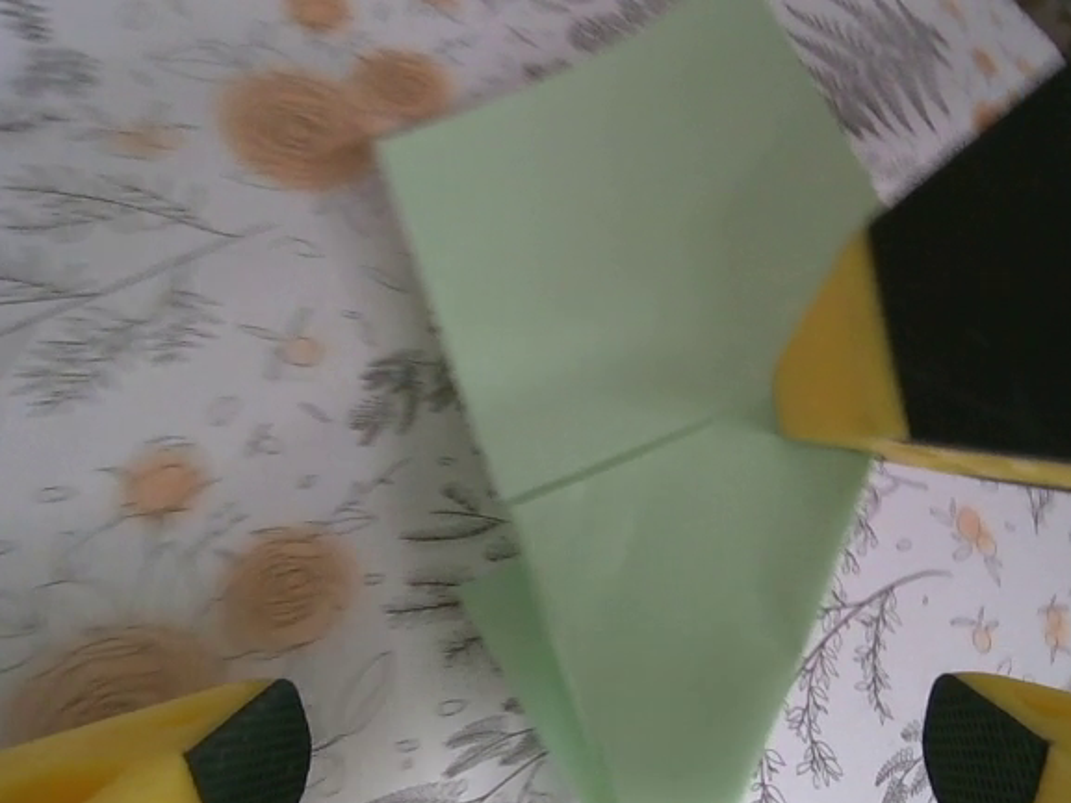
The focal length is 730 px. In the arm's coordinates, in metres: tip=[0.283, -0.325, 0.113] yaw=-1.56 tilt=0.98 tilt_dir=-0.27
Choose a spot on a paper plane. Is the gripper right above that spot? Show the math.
Paper plane: at (632, 371)
Going straight down, the gripper lands at: (460, 755)
Offset right in the image ≈ 0.020 m
Offset up in the image ≈ 0.078 m
Image right, in the arm's axes = (cos(yaw), sin(yaw)) = (cos(-1.56), sin(-1.56)) = (0.011, -1.000)
Image up, in the arm's axes = (-sin(yaw), cos(yaw)) = (1.000, 0.011)
Move = offset right × image right + offset up × image up = 0.020 × (0.011, -1.000) + 0.078 × (1.000, 0.011) = (0.078, -0.019) m
Target = tip + move = (0.283, -0.325) + (0.078, -0.019) = (0.361, -0.344) m
Distance to move = √(0.078² + (-0.019)²) = 0.080 m
Lined up (within 0.02 m)? 0.080 ≥ 0.02, so no
